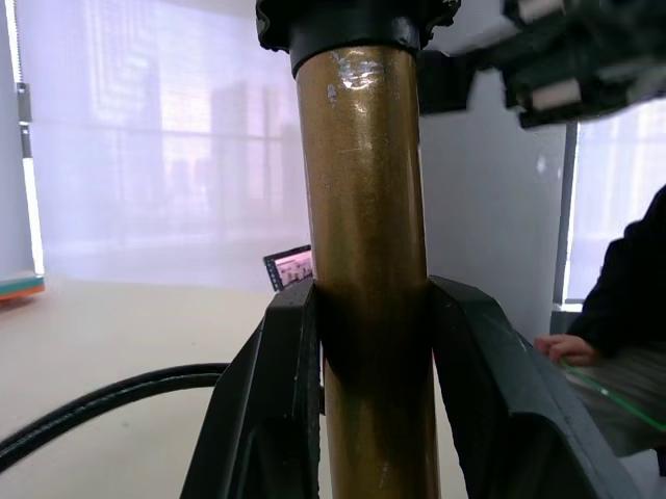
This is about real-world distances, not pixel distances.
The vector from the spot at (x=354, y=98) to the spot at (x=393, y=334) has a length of 49 millimeters.
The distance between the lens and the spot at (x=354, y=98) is 82 millimeters.
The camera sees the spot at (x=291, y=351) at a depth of 66 millimeters.
